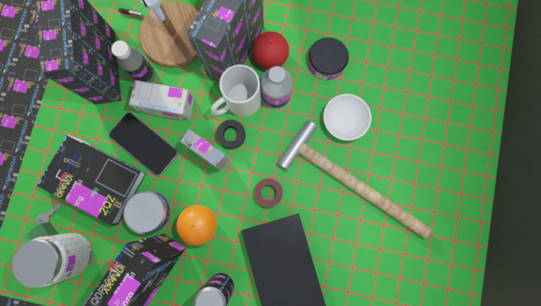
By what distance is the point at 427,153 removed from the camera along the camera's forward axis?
2.469 feet

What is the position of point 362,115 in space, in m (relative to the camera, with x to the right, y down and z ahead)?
(0.192, -0.078, 0.750)

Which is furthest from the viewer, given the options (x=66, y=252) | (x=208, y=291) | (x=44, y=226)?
(x=44, y=226)

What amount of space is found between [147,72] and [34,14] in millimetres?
1466

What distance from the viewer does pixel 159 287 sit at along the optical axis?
705 mm

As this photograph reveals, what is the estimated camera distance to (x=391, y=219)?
2.404ft

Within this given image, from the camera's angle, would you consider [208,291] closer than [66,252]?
Yes

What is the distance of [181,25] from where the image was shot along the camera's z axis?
78.3cm

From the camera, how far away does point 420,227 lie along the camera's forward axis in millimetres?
705

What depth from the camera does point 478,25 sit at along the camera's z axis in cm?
79.4

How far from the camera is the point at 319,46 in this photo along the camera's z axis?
29.61 inches

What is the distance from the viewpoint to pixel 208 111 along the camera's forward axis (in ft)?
2.521

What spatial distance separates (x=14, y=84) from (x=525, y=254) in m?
2.055

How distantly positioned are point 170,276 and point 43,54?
18.32 inches

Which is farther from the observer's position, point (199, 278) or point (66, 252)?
point (199, 278)

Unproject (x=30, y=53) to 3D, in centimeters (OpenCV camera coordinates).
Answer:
(-116.7, -48.5, 173.6)

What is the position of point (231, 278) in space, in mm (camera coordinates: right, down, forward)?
(-78, 250, 712)

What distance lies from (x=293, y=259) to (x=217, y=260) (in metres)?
0.156

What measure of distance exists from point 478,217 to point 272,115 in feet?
1.556

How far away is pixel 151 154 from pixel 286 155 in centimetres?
28.1

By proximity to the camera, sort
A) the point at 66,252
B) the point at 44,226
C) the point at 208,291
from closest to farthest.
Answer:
1. the point at 208,291
2. the point at 66,252
3. the point at 44,226

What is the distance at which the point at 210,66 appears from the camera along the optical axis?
69.7 centimetres
